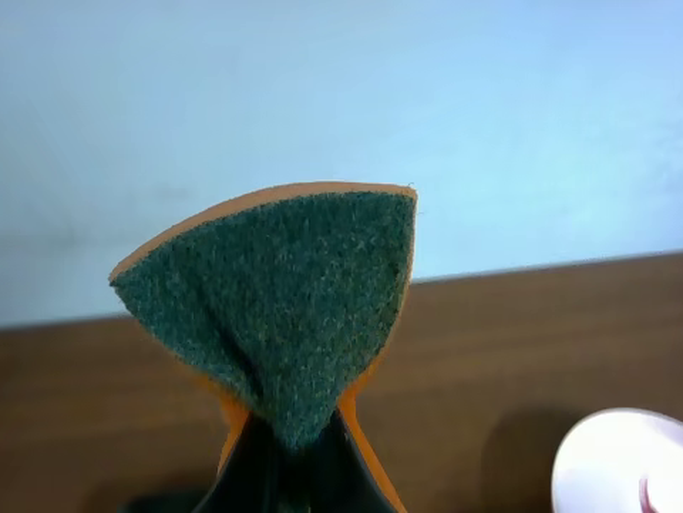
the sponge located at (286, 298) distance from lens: 8cm
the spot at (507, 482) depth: 44cm
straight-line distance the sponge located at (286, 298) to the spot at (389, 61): 37cm
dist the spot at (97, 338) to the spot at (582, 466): 51cm
